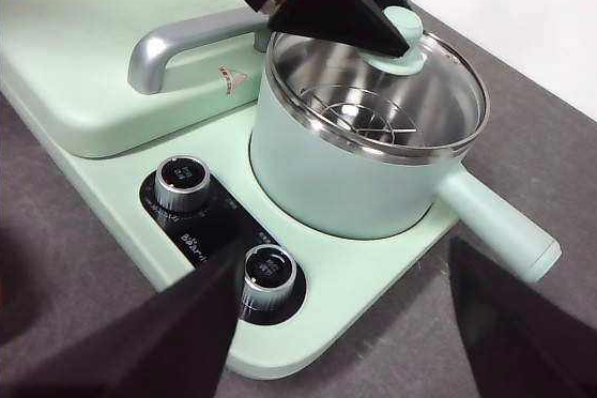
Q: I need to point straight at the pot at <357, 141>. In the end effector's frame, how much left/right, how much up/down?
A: Right by 1 cm and down by 3 cm.
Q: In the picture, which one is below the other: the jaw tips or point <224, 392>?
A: Point <224, 392>.
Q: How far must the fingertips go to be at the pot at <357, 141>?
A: 16 cm.
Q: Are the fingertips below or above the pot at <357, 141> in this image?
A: Below.
